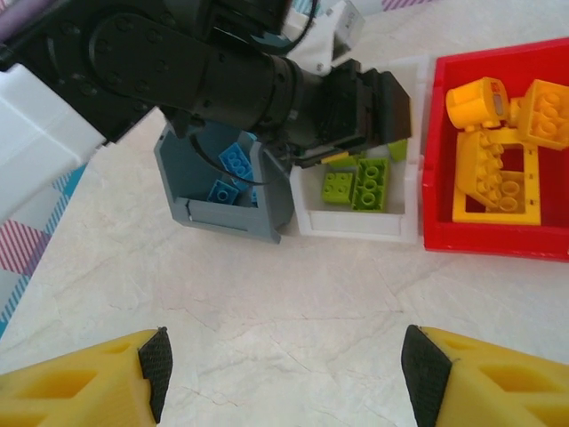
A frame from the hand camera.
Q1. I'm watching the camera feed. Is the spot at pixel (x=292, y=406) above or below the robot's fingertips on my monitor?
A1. below

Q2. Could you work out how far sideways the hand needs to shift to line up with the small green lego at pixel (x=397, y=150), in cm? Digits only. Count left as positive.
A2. -12.3

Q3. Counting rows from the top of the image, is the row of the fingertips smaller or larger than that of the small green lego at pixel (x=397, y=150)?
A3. larger

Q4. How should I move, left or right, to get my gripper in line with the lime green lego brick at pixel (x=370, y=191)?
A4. right

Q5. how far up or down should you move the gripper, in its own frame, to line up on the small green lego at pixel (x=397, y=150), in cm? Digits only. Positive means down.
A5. 3.1

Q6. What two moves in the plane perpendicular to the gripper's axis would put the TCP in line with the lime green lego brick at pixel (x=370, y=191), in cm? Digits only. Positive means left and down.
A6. (-9.1, 6.8)

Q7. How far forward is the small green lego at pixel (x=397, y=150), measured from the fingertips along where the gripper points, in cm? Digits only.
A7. 29.9

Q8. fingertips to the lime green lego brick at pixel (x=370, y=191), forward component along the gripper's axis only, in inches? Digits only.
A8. 10.7

